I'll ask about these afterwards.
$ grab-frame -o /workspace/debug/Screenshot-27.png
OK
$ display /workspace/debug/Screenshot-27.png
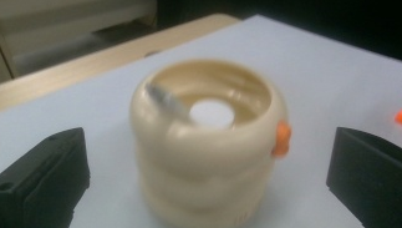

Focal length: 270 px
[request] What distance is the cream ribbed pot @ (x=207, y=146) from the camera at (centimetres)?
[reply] 14.3 cm
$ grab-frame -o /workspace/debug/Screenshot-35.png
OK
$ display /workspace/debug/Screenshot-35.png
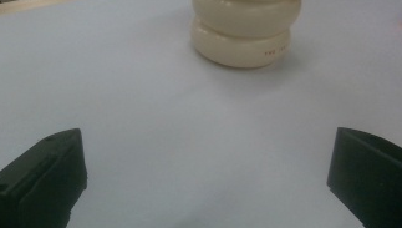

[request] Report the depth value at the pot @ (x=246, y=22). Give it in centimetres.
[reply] 23.4 cm
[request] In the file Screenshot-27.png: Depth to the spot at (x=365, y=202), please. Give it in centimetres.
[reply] 8.3 cm
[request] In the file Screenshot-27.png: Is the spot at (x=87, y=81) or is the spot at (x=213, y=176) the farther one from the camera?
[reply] the spot at (x=87, y=81)
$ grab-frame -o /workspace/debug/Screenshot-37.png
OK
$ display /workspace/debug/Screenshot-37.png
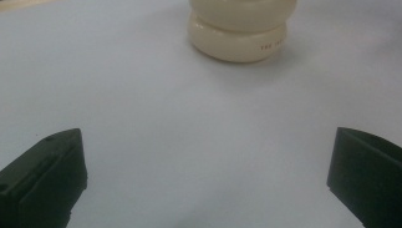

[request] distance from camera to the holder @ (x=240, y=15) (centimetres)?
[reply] 23.5 cm
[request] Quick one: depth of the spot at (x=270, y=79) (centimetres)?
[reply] 25.8 cm
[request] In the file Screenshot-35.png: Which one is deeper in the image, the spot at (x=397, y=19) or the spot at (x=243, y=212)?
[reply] the spot at (x=397, y=19)
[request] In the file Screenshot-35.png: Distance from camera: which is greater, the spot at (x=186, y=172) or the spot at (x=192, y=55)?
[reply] the spot at (x=192, y=55)
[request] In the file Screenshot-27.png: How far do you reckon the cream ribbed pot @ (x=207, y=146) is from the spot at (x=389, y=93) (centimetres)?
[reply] 33.0 cm
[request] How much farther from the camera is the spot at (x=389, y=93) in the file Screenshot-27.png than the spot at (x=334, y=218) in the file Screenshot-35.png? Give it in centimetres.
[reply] 20.3 cm
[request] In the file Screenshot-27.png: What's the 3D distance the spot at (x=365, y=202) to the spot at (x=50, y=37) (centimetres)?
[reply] 154.5 cm
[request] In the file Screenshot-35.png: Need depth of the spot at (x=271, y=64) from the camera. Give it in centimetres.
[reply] 28.3 cm
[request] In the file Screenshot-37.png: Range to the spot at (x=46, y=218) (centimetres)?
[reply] 6.3 cm
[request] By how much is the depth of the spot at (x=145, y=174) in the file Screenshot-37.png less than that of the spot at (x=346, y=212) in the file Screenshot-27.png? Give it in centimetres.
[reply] 5.2 cm
